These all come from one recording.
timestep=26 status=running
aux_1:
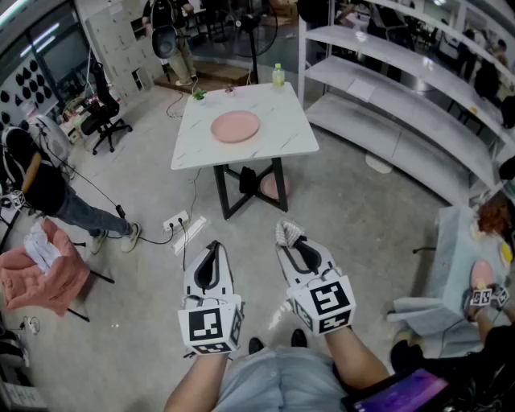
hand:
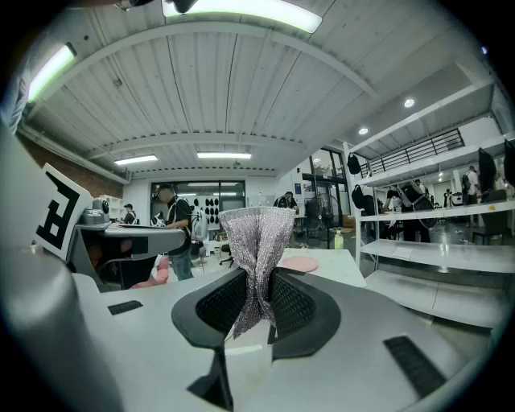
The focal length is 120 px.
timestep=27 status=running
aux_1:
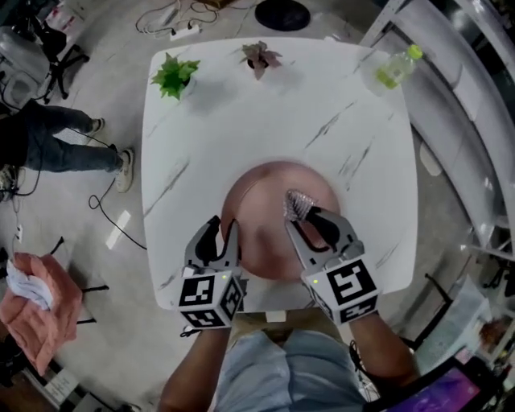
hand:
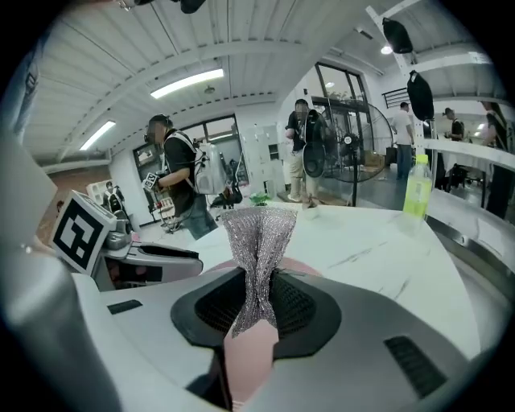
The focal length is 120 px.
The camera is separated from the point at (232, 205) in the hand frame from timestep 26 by 4.2 m.
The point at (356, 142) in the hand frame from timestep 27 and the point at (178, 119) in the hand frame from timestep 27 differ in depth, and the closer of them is the point at (356, 142) in the hand frame from timestep 27.
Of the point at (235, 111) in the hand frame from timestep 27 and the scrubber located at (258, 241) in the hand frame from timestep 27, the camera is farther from the point at (235, 111) in the hand frame from timestep 27.
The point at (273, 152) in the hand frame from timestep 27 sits 3.0 m from the camera.
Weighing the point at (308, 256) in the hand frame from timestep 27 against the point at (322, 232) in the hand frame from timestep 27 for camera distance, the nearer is the point at (308, 256) in the hand frame from timestep 27.
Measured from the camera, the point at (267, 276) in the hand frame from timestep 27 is 0.1 m away.
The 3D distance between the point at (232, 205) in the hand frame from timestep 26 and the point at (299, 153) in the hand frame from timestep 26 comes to 2.8 m.
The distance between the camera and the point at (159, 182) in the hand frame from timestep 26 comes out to 3.6 m.
